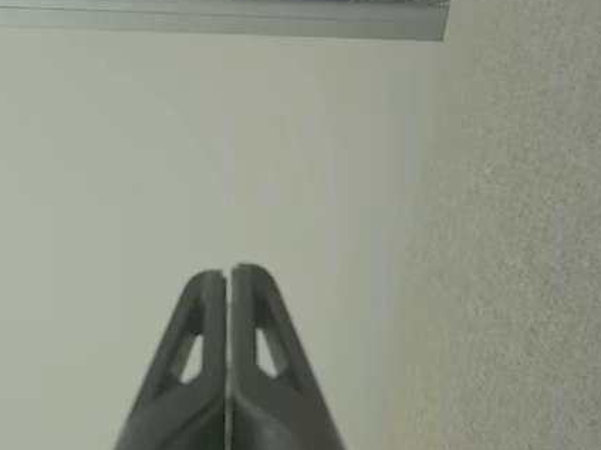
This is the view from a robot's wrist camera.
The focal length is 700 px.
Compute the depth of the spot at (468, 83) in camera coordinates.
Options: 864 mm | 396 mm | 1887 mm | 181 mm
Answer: 396 mm
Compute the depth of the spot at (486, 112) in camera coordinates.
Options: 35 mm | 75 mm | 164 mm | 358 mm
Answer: 358 mm
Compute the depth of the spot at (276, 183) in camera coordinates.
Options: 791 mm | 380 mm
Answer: 791 mm
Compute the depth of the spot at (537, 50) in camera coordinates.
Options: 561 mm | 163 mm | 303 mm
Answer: 303 mm
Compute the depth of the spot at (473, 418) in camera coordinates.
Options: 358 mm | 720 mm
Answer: 358 mm
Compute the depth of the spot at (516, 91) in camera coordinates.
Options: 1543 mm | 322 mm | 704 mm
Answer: 322 mm
